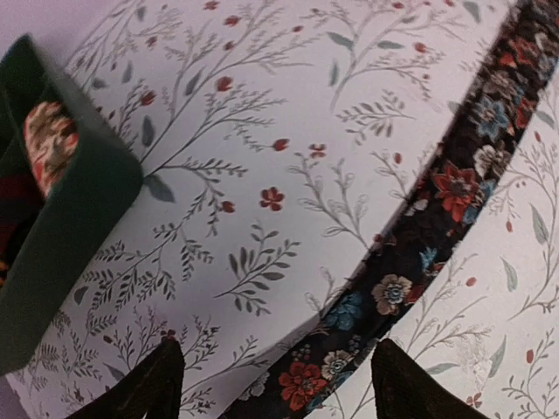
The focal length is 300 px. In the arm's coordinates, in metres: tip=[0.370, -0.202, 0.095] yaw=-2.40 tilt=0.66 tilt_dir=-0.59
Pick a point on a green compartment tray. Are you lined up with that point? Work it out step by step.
Green compartment tray: at (100, 185)
Spot straight below the gripper: (304, 311)
Gap right in the image ~ -0.124 m
Gap up in the image ~ 0.079 m
Image right, in the arm's axes = (cos(yaw), sin(yaw)) = (cos(-2.40), sin(-2.40)) = (-0.737, -0.675)
Image up, in the arm's axes = (-sin(yaw), cos(yaw)) = (0.675, -0.737)
Move = gap right * image right + gap up * image up = -0.124 * (-0.737, -0.675) + 0.079 * (0.675, -0.737) = (0.145, 0.025) m
Target = tip + move = (0.370, -0.202) + (0.145, 0.025) = (0.515, -0.177) m
Length of the move = sqrt(0.145**2 + 0.025**2) = 0.147 m
Lined up (within 0.02 m)? 0.147 >= 0.02, so no
